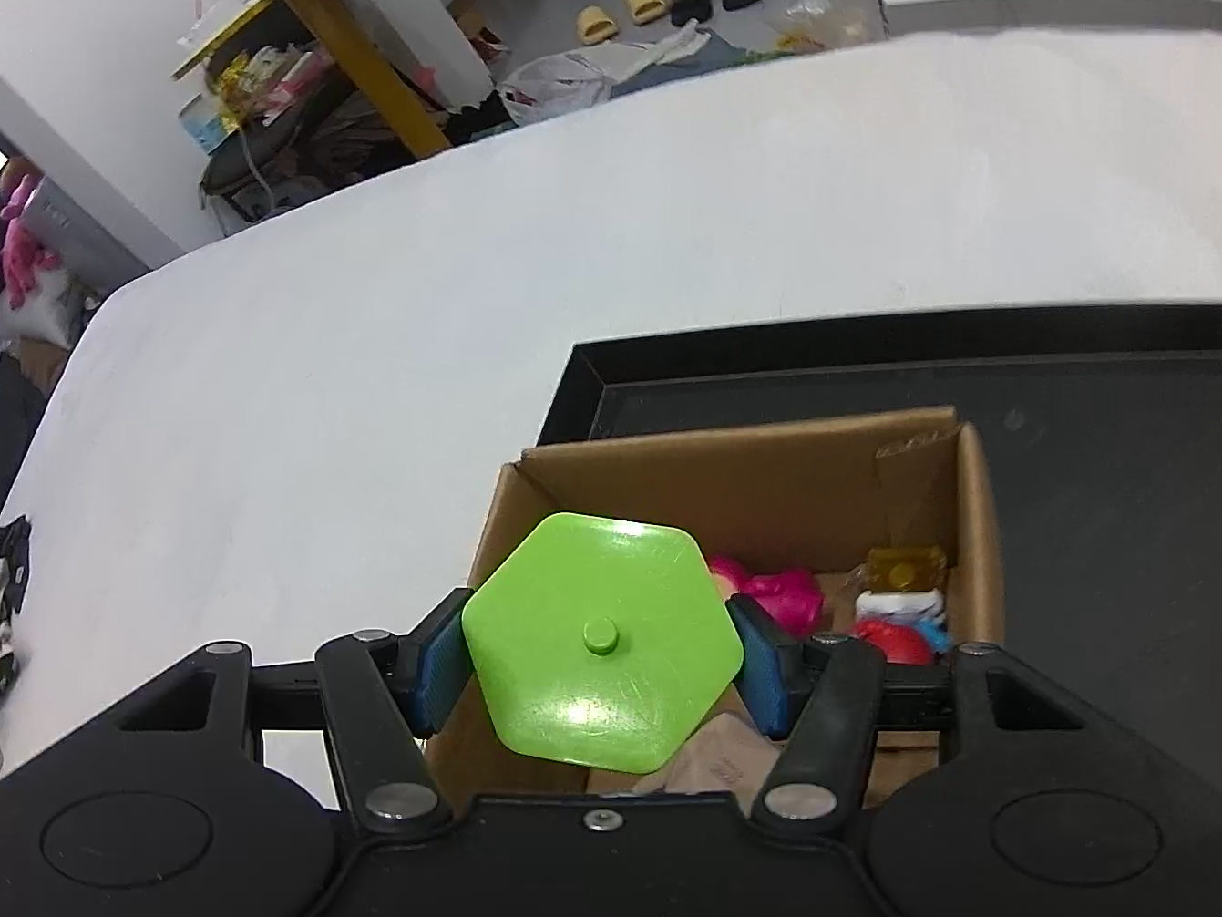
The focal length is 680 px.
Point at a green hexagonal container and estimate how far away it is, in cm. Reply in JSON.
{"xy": [600, 636], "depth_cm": 11.4}
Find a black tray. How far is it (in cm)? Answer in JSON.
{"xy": [1137, 430], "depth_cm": 21.9}
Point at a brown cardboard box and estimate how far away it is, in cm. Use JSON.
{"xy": [813, 492], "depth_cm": 20.3}
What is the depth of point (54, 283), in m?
1.721
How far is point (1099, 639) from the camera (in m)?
0.193
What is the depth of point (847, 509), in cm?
20.6
